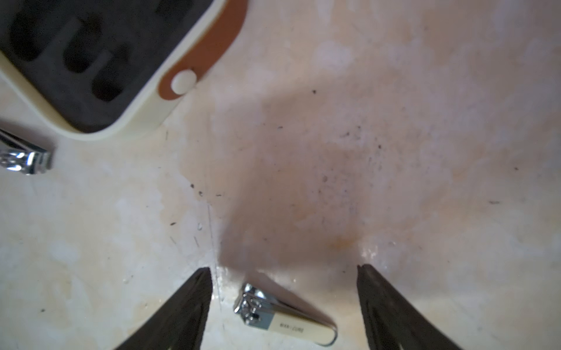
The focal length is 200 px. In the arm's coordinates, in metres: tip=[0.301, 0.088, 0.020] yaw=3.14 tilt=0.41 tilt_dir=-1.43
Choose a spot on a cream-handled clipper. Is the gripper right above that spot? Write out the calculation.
Cream-handled clipper: at (285, 315)
Spot straight below the gripper: (282, 271)
Gap right in the image ≈ 0.003 m
Gap up in the image ≈ -0.019 m
Image right, in the arm's axes = (cos(yaw), sin(yaw)) = (cos(3.14), sin(3.14)) = (-1.000, 0.002)
Image up, in the arm's axes = (-sin(yaw), cos(yaw)) = (-0.002, -1.000)
Move = gap right · image right + gap up · image up = 0.003 · (-1.000, 0.002) + (-0.019) · (-0.002, -1.000) = (-0.003, 0.019) m
Target = tip + move = (0.301, 0.088) + (-0.003, 0.019) = (0.298, 0.107) m
Length of the move = √((-0.003)² + 0.019²) = 0.019 m
Lined up (within 0.02 m)? 0.019 < 0.02, so yes
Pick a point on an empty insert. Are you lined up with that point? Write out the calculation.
Empty insert: at (75, 60)
Spot straight below the gripper: (282, 271)
Gap right in the image ≈ -0.088 m
Gap up in the image ≈ 0.096 m
Image right, in the arm's axes = (cos(yaw), sin(yaw)) = (cos(3.14), sin(3.14)) = (-1.000, 0.002)
Image up, in the arm's axes = (-sin(yaw), cos(yaw)) = (-0.002, -1.000)
Move = gap right · image right + gap up · image up = -0.088 · (-1.000, 0.002) + 0.096 · (-0.002, -1.000) = (0.088, -0.096) m
Target = tip + move = (0.301, 0.088) + (0.088, -0.096) = (0.389, -0.008) m
Length of the move = √(0.088² + (-0.096)²) = 0.130 m
Lined up (within 0.02 m)? 0.130 ≥ 0.02, so no
